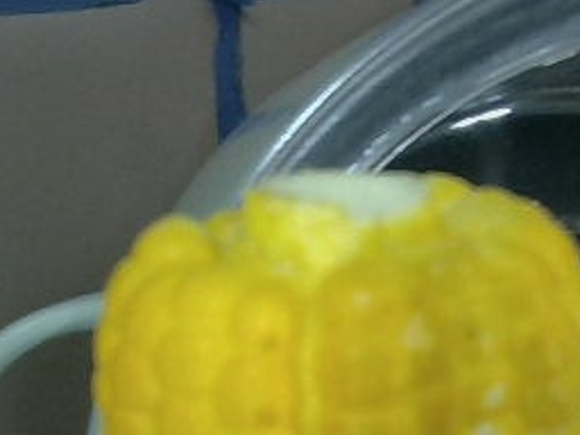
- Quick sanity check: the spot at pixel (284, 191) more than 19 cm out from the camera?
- no
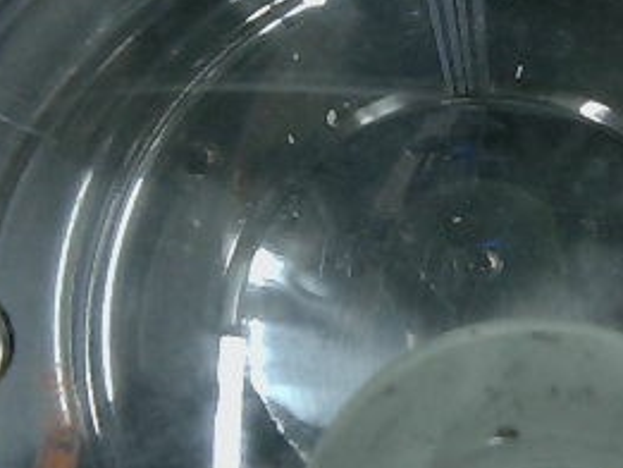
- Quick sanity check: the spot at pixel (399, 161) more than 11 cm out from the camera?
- yes
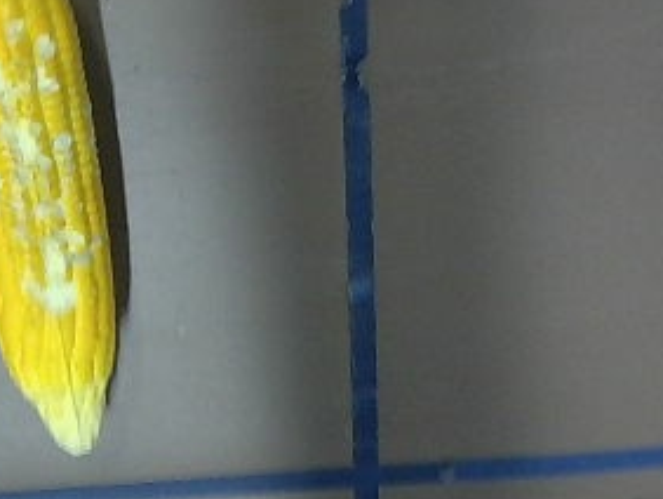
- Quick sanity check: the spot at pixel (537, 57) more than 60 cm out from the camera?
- no
